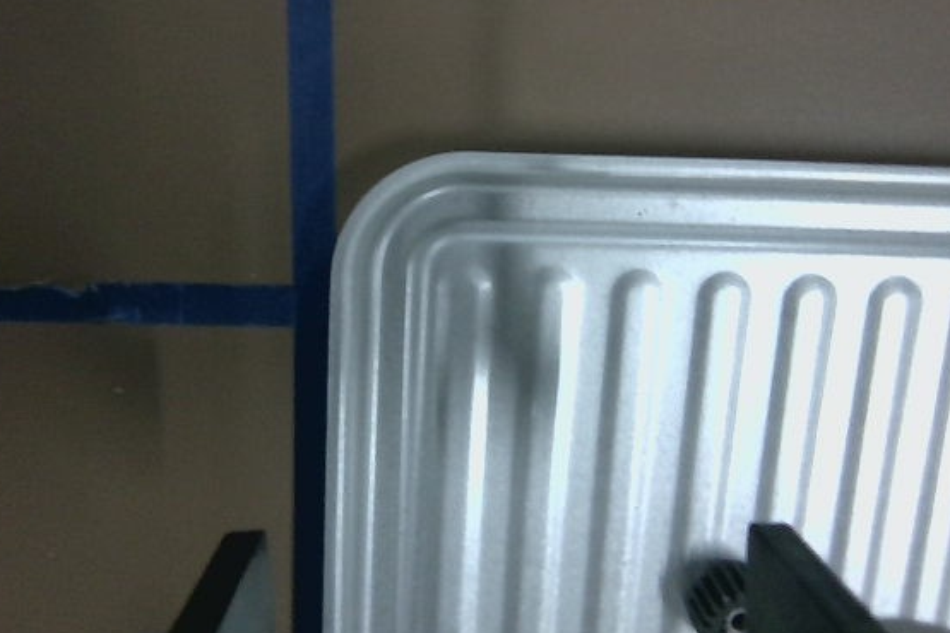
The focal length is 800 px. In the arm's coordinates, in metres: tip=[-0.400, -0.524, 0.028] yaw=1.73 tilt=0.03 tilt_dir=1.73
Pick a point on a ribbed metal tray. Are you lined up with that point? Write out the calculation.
Ribbed metal tray: at (605, 361)
Spot straight below the gripper: (488, 478)
Offset right in the picture: about 0.029 m
Offset up in the picture: about 0.029 m
Picture right, in the arm's axes = (cos(yaw), sin(yaw)) = (cos(1.73), sin(1.73)) = (-0.159, 0.987)
Picture up, in the arm's axes = (-sin(yaw), cos(yaw)) = (-0.987, -0.159)
Move = offset right * picture right + offset up * picture up = 0.029 * (-0.159, 0.987) + 0.029 * (-0.987, -0.159) = (-0.033, 0.024) m
Target = tip + move = (-0.400, -0.524) + (-0.033, 0.024) = (-0.433, -0.500) m
Length of the move = sqrt((-0.033)^2 + 0.024^2) = 0.041 m
Lined up (within 0.02 m)? 0.041 >= 0.02, so no
